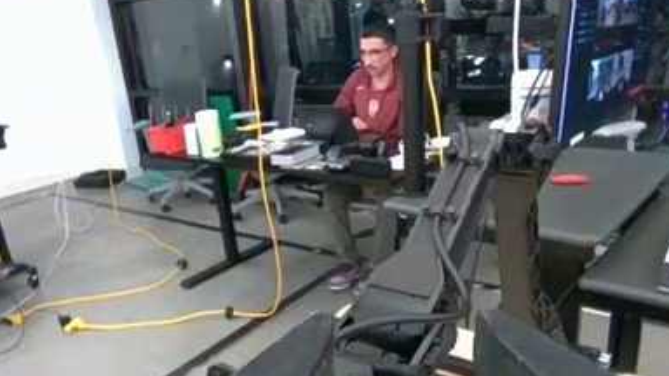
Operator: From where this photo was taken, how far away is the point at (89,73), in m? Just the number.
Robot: 5.35
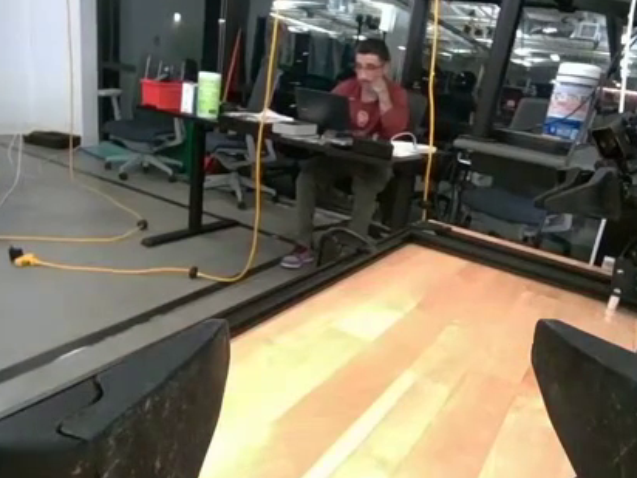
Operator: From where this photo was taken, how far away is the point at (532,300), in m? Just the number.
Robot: 0.66
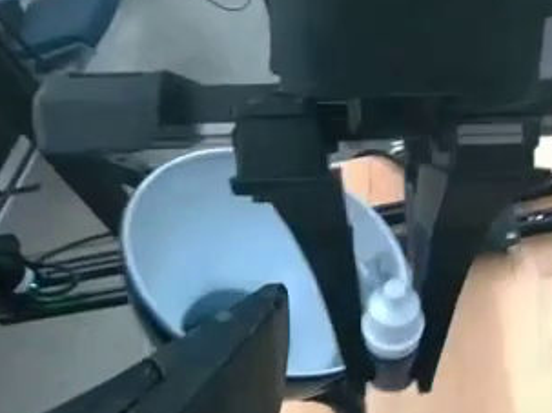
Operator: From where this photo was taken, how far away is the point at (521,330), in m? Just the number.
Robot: 0.56
